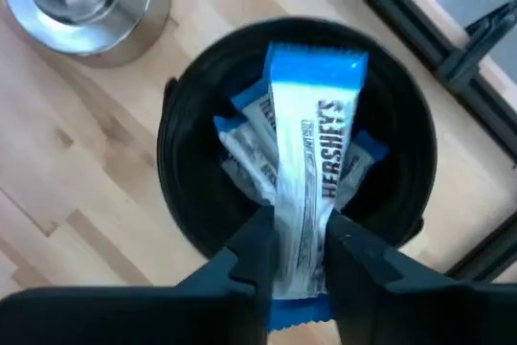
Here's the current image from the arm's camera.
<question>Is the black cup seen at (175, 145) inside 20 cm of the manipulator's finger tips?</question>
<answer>Yes.</answer>
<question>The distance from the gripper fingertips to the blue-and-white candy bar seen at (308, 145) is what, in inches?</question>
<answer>1 in.</answer>
